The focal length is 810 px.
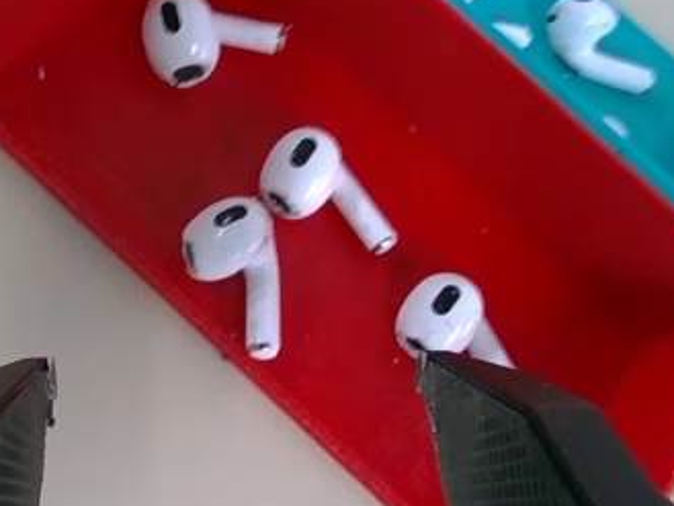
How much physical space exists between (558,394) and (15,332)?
0.139 metres

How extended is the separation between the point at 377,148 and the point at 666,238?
0.079 m

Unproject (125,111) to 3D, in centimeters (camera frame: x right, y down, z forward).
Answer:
(-5.6, -3.8, 21.3)

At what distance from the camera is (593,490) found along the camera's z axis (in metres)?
0.070

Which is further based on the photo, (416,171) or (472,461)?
(416,171)

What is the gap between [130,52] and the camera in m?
0.220

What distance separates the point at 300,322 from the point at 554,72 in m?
0.128

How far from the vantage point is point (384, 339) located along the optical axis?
217 mm

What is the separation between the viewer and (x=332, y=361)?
0.209 metres

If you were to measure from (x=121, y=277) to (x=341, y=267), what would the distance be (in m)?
0.059

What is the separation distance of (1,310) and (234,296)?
5.8cm

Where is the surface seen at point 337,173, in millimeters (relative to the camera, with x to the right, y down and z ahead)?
(-1, -20, 213)

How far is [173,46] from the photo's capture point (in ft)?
0.686

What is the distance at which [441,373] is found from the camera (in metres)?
0.102

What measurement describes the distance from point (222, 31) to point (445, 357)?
14.5cm

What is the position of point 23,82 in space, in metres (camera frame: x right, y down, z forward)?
(-0.081, -0.044, 0.203)

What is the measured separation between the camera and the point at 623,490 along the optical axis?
71 millimetres

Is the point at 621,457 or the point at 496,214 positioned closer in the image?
the point at 621,457

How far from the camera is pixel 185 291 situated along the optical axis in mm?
200

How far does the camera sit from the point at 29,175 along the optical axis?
0.655 feet

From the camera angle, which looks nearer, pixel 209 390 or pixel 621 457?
pixel 621 457
